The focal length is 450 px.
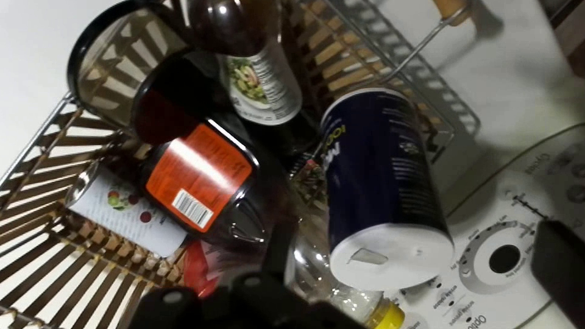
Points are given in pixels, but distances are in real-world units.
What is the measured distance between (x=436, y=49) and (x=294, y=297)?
0.407 metres

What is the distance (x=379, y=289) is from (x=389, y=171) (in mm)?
93

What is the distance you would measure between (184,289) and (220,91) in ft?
0.842

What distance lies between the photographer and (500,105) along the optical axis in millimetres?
487

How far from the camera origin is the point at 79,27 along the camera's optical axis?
375 mm

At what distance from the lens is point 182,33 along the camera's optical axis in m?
0.298

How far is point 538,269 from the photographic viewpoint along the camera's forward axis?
5.90 inches

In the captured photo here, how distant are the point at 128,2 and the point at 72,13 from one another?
0.113 metres

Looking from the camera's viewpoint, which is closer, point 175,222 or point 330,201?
point 330,201

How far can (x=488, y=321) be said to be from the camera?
0.413 meters

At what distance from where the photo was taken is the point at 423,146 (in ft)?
1.087

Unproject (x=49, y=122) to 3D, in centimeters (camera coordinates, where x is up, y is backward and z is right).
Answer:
(2.6, -29.9, -15.2)

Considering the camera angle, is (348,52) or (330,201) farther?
(348,52)

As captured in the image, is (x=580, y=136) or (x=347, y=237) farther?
(x=580, y=136)

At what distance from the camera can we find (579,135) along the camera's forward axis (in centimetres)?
44.6

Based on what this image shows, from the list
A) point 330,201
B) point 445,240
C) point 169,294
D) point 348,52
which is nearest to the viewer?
point 169,294

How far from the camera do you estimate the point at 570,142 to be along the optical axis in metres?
0.447

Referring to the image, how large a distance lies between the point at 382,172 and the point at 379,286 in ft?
0.290

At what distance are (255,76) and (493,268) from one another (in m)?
0.300

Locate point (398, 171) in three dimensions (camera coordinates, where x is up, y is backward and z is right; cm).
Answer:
(-0.5, -29.9, 7.3)

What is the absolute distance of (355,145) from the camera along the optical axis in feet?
1.062

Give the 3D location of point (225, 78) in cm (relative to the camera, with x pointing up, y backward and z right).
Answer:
(6.3, -33.8, -4.8)

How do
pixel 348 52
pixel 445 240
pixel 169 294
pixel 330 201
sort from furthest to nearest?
pixel 348 52 > pixel 330 201 > pixel 445 240 > pixel 169 294
